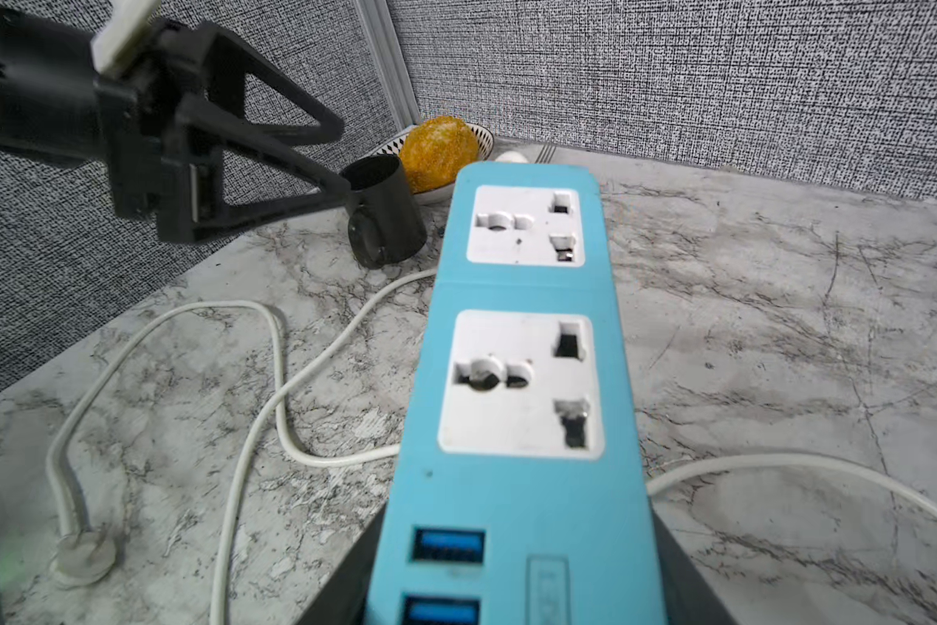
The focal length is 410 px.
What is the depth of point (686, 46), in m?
0.487
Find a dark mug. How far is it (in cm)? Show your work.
Position in the image: (386, 230)
Edge pixels: (348, 220), (412, 199)
Span in the image = √((412 − 348)² + (220 − 199)²) = 67 px
Real span ≈ 7.9 cm
Depth = focal length × real span ÷ span in the image = 410 × 7.9 ÷ 67 = 48.3 cm
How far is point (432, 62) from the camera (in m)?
0.776
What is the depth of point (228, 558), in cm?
29.9
